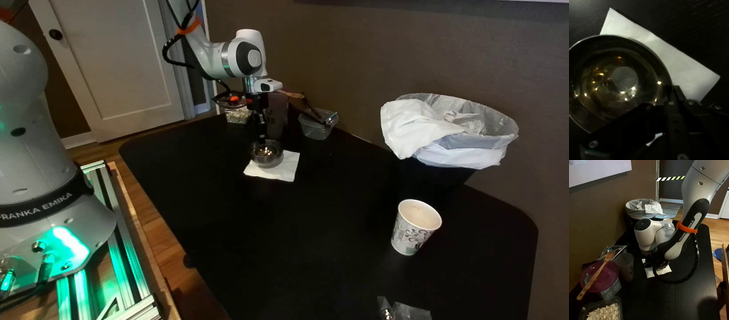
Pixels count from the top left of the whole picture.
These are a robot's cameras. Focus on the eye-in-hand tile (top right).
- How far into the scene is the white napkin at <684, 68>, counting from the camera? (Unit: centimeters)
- 21.8 centimeters.
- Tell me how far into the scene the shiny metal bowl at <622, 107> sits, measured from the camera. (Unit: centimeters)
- 21.0 centimeters.
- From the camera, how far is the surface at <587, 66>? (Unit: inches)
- 7.4 inches.
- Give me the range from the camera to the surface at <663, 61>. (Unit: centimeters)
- 21.9 centimeters.
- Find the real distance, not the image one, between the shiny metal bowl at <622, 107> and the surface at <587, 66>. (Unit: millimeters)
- 67 millimeters.
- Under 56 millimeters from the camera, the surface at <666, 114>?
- No.
